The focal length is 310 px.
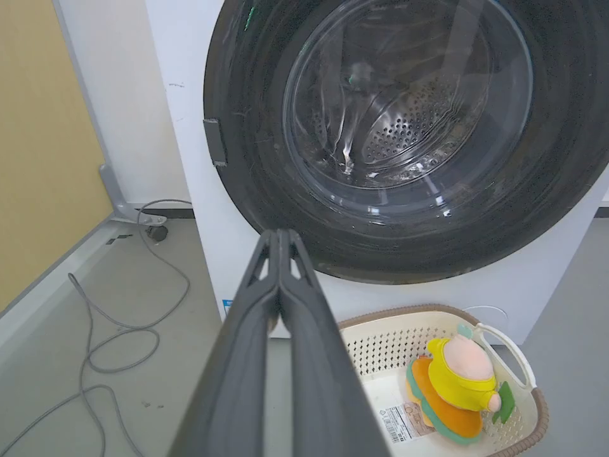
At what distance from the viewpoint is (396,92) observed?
1.396 ft

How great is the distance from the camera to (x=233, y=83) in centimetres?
35.8

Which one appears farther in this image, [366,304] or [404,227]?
[366,304]

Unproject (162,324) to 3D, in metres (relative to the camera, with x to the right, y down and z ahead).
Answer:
(-0.353, 0.237, 0.750)

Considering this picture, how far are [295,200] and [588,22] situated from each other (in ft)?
1.236

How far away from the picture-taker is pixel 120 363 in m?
0.662

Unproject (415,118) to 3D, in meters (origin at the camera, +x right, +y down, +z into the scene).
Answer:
(0.157, -0.157, 0.446)

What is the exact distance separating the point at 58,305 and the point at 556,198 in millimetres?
1111

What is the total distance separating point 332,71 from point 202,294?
65.6cm

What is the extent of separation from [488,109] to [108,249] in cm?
112.5

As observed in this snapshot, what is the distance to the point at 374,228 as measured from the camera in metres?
0.482

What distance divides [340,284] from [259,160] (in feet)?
0.895

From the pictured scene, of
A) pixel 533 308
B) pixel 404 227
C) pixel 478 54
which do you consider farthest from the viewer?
pixel 533 308

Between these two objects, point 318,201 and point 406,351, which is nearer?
point 318,201

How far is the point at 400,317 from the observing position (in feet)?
1.862

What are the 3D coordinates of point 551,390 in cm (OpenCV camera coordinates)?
(46.0, 30.1, 58.7)

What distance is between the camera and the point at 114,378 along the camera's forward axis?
2.076 feet

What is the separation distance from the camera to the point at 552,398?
57.4 centimetres

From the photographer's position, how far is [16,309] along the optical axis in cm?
73.1

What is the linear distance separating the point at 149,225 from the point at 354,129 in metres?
0.874

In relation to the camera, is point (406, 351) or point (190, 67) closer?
point (190, 67)

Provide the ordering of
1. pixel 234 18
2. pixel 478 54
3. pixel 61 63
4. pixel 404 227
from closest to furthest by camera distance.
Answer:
pixel 234 18 → pixel 478 54 → pixel 404 227 → pixel 61 63

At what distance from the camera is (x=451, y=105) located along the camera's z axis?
434mm
